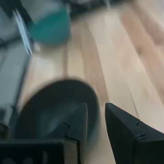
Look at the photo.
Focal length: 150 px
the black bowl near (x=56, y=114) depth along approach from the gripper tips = 6.0 inches
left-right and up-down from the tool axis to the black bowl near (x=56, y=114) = left 2.4 inches, down 4.1 inches
